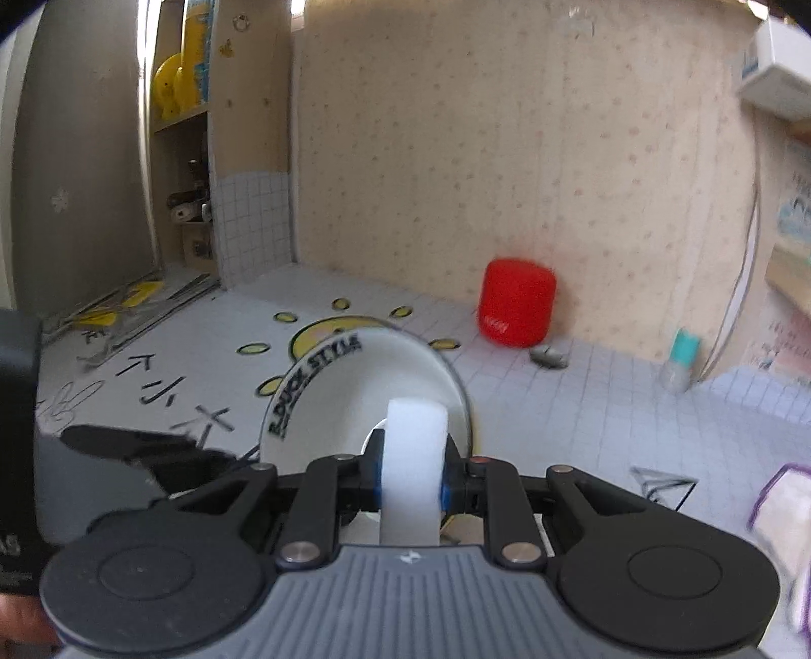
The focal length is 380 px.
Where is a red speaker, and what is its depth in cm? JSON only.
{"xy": [516, 300], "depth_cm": 36.1}
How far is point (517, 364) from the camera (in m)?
0.361
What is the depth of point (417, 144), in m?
0.398
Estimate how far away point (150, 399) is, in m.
0.278
